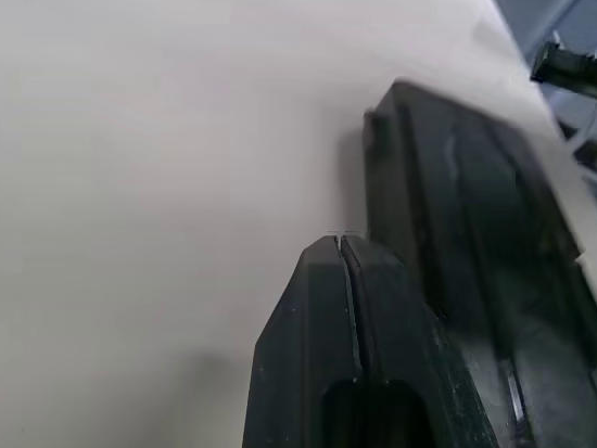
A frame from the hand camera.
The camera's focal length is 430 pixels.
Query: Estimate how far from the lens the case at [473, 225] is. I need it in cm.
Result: 15.2 cm.
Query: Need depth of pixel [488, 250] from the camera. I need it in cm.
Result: 14.9 cm.
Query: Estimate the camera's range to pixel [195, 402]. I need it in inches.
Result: 3.7 in.
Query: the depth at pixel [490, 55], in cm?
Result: 33.8 cm.
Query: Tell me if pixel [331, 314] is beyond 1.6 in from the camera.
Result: Yes.
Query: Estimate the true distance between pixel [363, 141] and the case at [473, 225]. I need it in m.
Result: 0.057 m.
